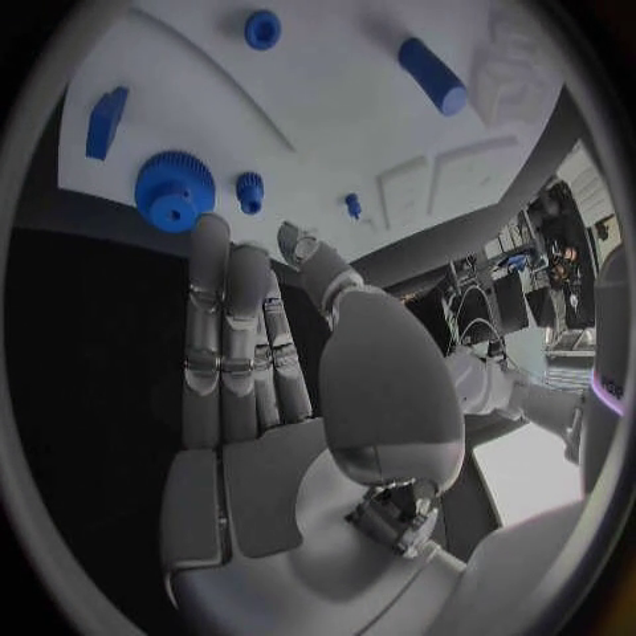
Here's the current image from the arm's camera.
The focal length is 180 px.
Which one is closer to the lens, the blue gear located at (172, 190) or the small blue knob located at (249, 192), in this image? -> The blue gear
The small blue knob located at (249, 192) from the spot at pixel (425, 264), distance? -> Around 22.3 in
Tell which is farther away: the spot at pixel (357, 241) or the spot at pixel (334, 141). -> The spot at pixel (357, 241)
